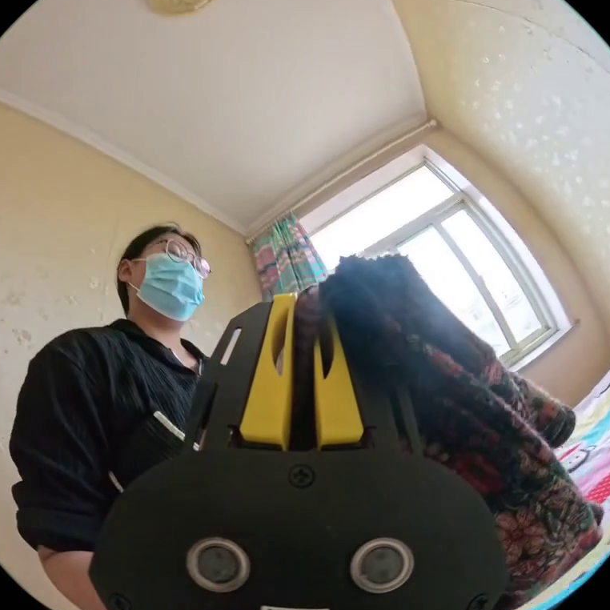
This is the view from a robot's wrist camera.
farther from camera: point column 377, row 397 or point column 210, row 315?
point column 210, row 315
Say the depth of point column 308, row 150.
1.91 m
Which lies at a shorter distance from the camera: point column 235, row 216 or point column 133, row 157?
point column 133, row 157
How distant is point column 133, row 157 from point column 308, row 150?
1.65 m
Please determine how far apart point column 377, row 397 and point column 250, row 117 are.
2.15 m
